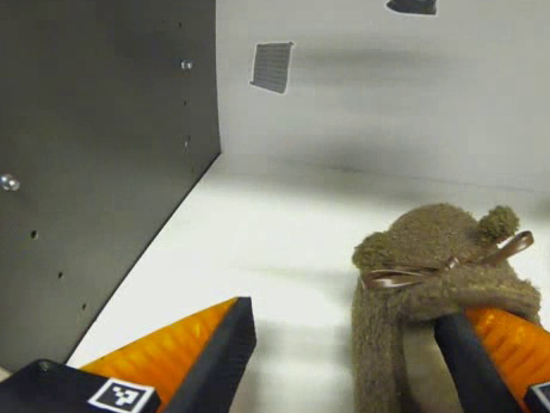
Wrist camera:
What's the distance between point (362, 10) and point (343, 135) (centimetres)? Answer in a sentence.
Measured in 3D, the distance from point (362, 10) to point (343, 135) is 12.8 centimeters.
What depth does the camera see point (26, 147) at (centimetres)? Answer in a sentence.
The camera sees point (26, 147) at a depth of 14.2 centimeters.
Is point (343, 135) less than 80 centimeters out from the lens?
yes
